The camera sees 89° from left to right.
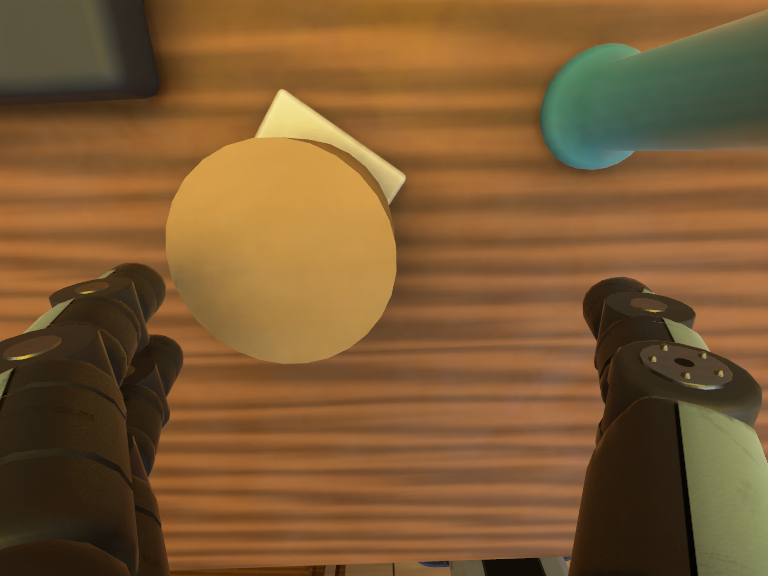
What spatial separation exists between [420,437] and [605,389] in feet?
0.646

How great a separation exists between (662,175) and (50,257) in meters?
0.359

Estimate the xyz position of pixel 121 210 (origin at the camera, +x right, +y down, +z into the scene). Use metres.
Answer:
(-0.151, -0.045, 0.224)

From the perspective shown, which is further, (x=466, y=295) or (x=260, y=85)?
(x=466, y=295)

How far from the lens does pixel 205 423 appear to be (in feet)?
0.903

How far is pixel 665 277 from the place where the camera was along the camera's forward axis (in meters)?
0.239

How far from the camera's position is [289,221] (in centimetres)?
16.0

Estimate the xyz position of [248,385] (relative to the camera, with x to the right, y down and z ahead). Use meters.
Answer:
(-0.092, 0.066, 0.265)

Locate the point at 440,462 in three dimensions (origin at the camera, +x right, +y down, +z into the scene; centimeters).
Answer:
(4.2, 12.9, 28.8)

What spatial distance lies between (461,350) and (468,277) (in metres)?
0.051

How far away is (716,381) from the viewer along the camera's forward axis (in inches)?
3.13

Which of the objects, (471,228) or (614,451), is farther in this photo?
(471,228)

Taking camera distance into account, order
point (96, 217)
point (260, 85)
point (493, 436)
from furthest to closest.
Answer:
point (493, 436) > point (96, 217) > point (260, 85)

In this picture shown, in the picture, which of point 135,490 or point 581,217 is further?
point 581,217

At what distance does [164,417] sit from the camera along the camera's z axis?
0.446ft

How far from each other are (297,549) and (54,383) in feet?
1.044

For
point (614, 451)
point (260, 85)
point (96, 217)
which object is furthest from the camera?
point (96, 217)

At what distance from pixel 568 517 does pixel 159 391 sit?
31.9 centimetres

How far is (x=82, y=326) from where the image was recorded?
9.1 cm

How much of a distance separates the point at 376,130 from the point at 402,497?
0.863ft

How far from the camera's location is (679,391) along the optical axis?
79 millimetres

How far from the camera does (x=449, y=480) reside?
29.4 centimetres

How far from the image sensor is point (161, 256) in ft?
0.765
